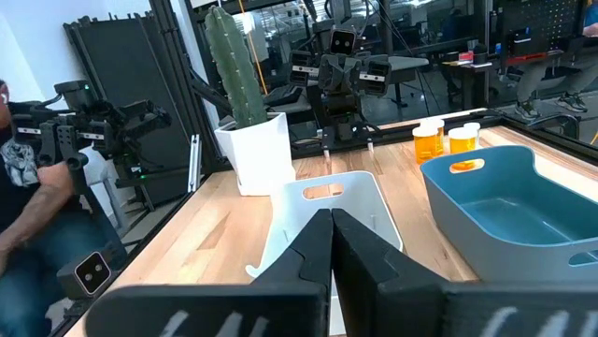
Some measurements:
The lateral shift required before the jaws line up with the grey bin located at (365, 208) is 0.07 m to the right.
Measured from the fingertips, the teal bin located at (514, 210) is 0.39 m away.
The grey bin located at (365, 208) lies ahead of the gripper tips, along the gripper axis, by 0.26 m.
